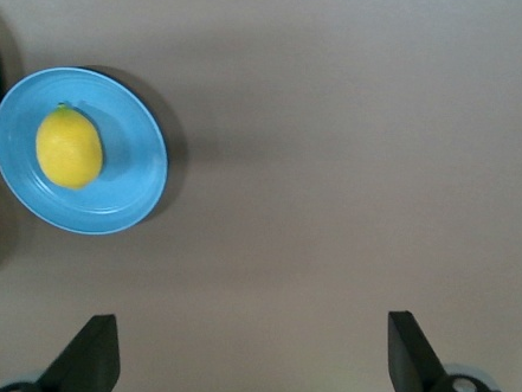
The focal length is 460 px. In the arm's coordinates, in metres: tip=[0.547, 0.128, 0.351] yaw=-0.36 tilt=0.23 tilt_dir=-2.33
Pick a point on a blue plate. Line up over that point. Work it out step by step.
Blue plate: at (128, 188)
Spot straight below the gripper: (300, 101)
Gap right in the picture ~ -0.200 m
Gap up in the picture ~ -0.103 m
Picture right, in the arm's axes = (cos(yaw), sin(yaw)) = (cos(-0.36), sin(-0.36)) = (0.936, -0.352)
Picture up, in the arm's axes = (-sin(yaw), cos(yaw)) = (0.352, 0.936)
Move = gap right * picture right + gap up * picture up = -0.200 * (0.936, -0.352) + (-0.103) * (0.352, 0.936) = (-0.223, -0.026) m
Goal = tip + move = (0.547, 0.128) + (-0.223, -0.026) = (0.324, 0.102) m
Distance to move = sqrt((-0.223)**2 + (-0.026)**2) = 0.225 m
Lined up before moving (within 0.02 m)? 0.225 >= 0.02, so no
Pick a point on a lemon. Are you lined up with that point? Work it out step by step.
Lemon: at (66, 143)
Spot straight below the gripper: (300, 101)
Gap right in the picture ~ -0.238 m
Gap up in the picture ~ -0.033 m
Picture right, in the arm's axes = (cos(yaw), sin(yaw)) = (cos(-0.36), sin(-0.36)) = (0.936, -0.352)
Picture up, in the arm's axes = (-sin(yaw), cos(yaw)) = (0.352, 0.936)
Move = gap right * picture right + gap up * picture up = -0.238 * (0.936, -0.352) + (-0.033) * (0.352, 0.936) = (-0.234, 0.053) m
Goal = tip + move = (0.547, 0.128) + (-0.234, 0.053) = (0.313, 0.181) m
Distance to move = sqrt((-0.234)**2 + 0.053**2) = 0.240 m
Lined up (within 0.02 m)? 0.240 >= 0.02, so no
